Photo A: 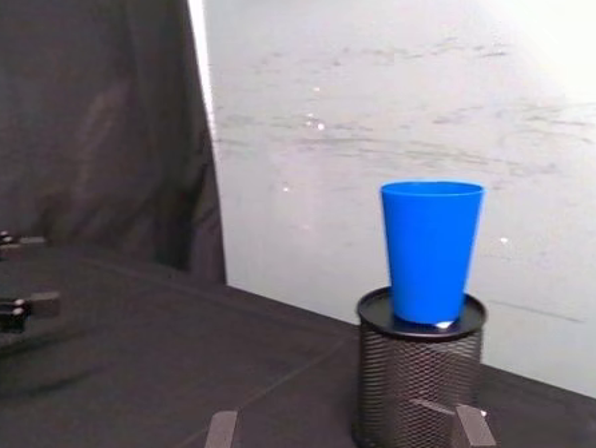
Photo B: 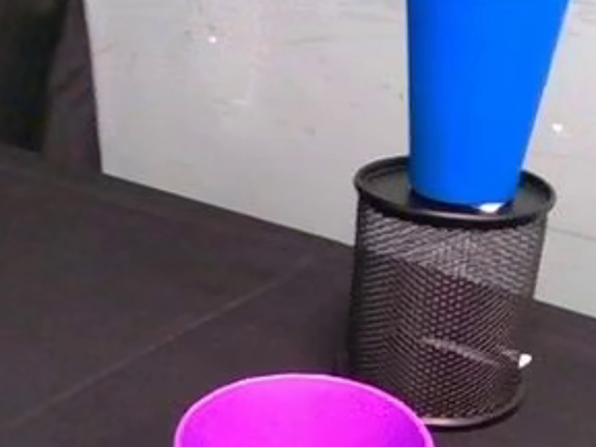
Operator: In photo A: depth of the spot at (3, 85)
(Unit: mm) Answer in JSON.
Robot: {"answer_mm": 814}
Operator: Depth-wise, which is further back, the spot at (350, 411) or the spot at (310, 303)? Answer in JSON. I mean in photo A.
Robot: {"answer": "spot at (310, 303)"}
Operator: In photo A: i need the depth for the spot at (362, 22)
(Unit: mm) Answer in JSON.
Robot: {"answer_mm": 794}
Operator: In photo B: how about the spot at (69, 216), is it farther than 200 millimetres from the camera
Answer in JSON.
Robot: {"answer": true}
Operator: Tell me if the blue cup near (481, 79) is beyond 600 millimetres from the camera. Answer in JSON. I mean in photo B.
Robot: {"answer": false}
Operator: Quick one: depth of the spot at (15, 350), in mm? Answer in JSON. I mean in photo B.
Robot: {"answer_mm": 397}
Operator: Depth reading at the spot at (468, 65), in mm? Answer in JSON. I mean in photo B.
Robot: {"answer_mm": 310}
